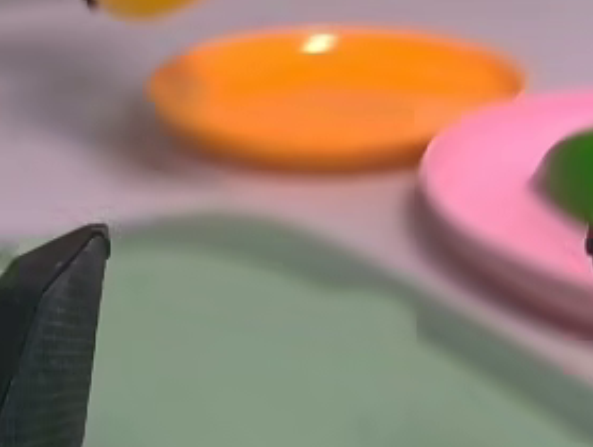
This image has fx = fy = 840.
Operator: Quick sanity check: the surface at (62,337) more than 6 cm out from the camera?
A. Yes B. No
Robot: A.
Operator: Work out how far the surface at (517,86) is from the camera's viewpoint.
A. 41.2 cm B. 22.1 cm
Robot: A.
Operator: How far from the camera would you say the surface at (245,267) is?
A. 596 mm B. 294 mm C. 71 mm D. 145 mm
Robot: B.
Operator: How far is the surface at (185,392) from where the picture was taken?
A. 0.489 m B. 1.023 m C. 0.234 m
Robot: C.
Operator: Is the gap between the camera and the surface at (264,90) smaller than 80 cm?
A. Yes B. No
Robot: A.
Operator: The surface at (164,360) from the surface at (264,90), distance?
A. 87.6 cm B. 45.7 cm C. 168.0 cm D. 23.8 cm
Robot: D.
